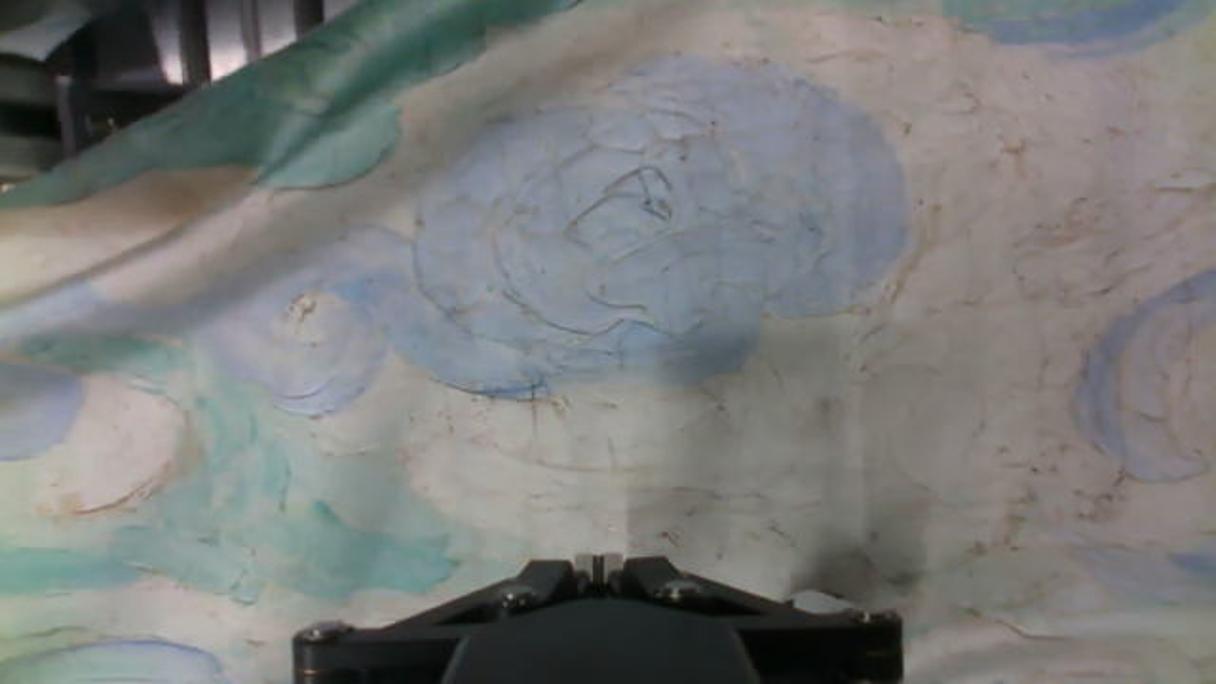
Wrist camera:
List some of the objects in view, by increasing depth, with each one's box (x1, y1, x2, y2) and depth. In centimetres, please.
- painted fabric cloth: [0, 0, 1216, 684]; 25.8 cm
- black metal frame: [0, 0, 327, 175]; 27.8 cm

